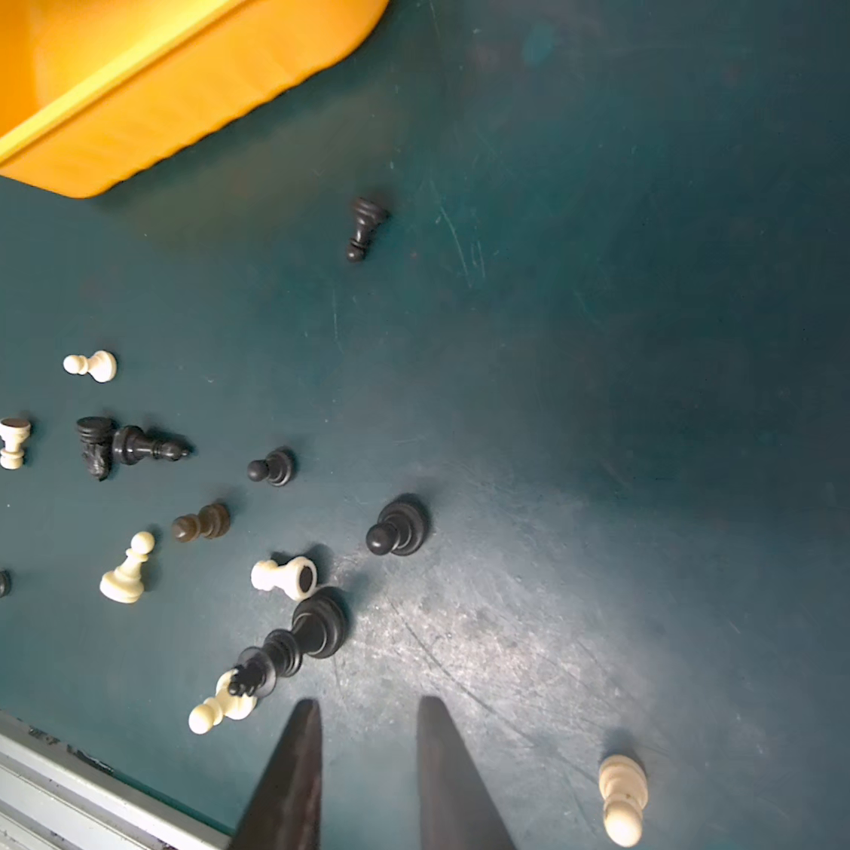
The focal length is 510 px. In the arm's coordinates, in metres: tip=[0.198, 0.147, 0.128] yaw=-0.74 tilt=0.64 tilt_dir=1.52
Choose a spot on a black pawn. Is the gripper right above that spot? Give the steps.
Black pawn: pixel (401, 529)
Where the gripper would land: (482, 583)
Error right in the picture ≈ -0.030 m
Error up in the picture ≈ 0.020 m
Picture right, in the arm's axes = (cos(yaw), sin(yaw)) = (cos(-0.74), sin(-0.74)) = (0.738, -0.674)
Picture up, in the arm's axes = (-sin(yaw), cos(yaw)) = (0.674, 0.738)
Move = error right × picture right + error up × picture up = -0.030 × (0.738, -0.674) + 0.020 × (0.674, 0.738) = (-0.009, 0.035) m
Goal = tip + move = (0.198, 0.147) + (-0.009, 0.035) = (0.189, 0.182) m
Length of the move = √((-0.009)² + 0.035²) = 0.036 m
Lined up (within 0.02 m)? 0.036 ≥ 0.02, so no
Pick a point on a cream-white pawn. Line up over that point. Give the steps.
Cream-white pawn: pixel (120, 585)
Where the gripper would land: (482, 583)
Error right in the picture ≈ -0.183 m
Error up in the picture ≈ -0.017 m
Picture right, in the arm's axes = (cos(yaw), sin(yaw)) = (cos(-0.74), sin(-0.74)) = (0.738, -0.674)
Picture up, in the arm's axes = (-sin(yaw), cos(yaw)) = (0.674, 0.738)
Move = error right × picture right + error up × picture up = -0.183 × (0.738, -0.674) + (-0.017) × (0.674, 0.738) = (-0.147, 0.111) m
Goal = tip + move = (0.198, 0.147) + (-0.147, 0.111) = (0.051, 0.258) m
Length of the move = √((-0.147)² + 0.111²) = 0.184 m
Lined up already (within 0.02 m)? 0.184 ≥ 0.02, so no
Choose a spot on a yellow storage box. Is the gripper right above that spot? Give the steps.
Yellow storage box: pixel (84, 120)
Where the gripper would land: (482, 583)
Error right in the picture ≈ -0.154 m
Error up in the picture ≈ 0.178 m
Picture right, in the arm's axes = (cos(yaw), sin(yaw)) = (cos(-0.74), sin(-0.74)) = (0.738, -0.674)
Picture up, in the arm's axes = (-sin(yaw), cos(yaw)) = (0.674, 0.738)
Move = error right × picture right + error up × picture up = -0.154 × (0.738, -0.674) + 0.178 × (0.674, 0.738) = (0.006, 0.235) m
Goal = tip + move = (0.198, 0.147) + (0.006, 0.235) = (0.204, 0.382) m
Length of the move = √(0.006² + 0.235²) = 0.235 m
Lined up (within 0.02 m)? 0.235 ≥ 0.02, so no
